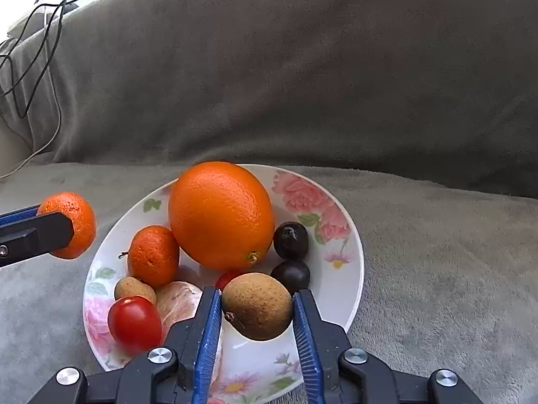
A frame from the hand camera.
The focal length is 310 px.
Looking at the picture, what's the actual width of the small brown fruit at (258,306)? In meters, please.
~0.029 m

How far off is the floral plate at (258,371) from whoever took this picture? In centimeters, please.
~13.9 cm

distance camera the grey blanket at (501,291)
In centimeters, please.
~14.9 cm

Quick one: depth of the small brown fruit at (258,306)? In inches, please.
~4.4 in

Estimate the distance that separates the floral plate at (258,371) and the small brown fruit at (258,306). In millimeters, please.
~51 mm

